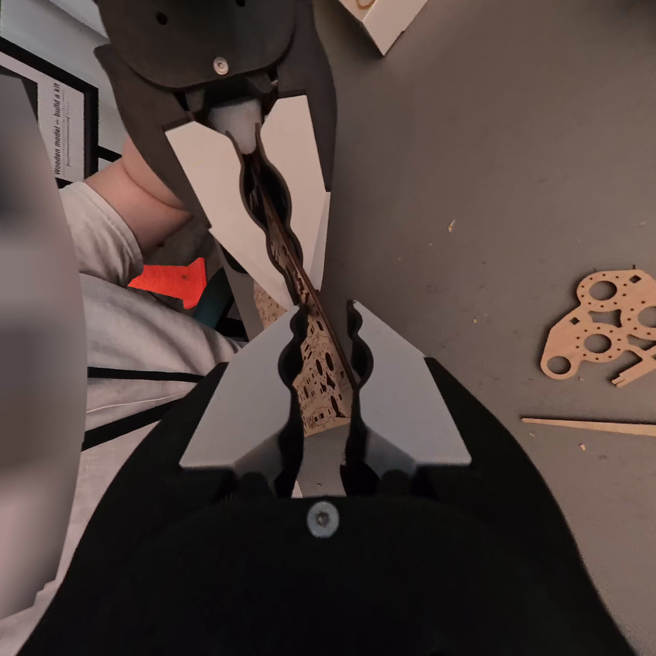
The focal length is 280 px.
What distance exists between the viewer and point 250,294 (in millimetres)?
337

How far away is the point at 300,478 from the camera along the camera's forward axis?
284 mm

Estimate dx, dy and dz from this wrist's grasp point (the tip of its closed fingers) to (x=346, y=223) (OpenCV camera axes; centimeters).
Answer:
(1.8, -8.1, 9.4)

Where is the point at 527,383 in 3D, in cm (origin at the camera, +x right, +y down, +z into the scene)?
(11.9, 3.3, 16.5)

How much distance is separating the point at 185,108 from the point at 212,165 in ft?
0.087

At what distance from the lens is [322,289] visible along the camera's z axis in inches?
10.46

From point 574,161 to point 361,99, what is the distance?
0.564ft

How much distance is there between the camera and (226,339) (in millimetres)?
423

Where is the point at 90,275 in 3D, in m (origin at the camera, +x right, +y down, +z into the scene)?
(-0.287, -0.064, 0.333)

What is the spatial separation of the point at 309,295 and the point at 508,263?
0.126 metres

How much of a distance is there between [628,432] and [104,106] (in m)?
2.884

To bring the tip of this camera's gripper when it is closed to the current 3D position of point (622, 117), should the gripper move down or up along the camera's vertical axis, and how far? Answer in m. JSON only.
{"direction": "up", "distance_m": 0.093}

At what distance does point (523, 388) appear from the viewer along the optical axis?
6.53 inches

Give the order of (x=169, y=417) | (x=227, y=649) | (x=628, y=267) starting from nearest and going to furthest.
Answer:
(x=227, y=649) < (x=169, y=417) < (x=628, y=267)

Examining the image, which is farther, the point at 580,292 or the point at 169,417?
the point at 580,292

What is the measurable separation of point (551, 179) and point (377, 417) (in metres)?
0.178

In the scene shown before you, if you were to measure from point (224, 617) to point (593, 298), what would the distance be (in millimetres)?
198

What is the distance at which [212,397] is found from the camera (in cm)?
8.0

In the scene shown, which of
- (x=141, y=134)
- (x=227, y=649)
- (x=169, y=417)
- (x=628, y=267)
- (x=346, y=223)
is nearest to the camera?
(x=227, y=649)

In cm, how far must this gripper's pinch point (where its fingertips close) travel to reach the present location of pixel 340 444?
15.7

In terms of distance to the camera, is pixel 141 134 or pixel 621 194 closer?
pixel 141 134

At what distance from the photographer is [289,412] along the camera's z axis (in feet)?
0.247

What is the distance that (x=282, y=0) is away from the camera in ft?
0.358

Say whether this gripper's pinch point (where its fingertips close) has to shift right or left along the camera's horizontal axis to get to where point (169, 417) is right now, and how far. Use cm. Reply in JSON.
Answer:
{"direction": "left", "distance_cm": 4.1}

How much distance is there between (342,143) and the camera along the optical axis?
0.249 m

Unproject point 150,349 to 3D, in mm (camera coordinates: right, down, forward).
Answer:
(-210, 25, 326)
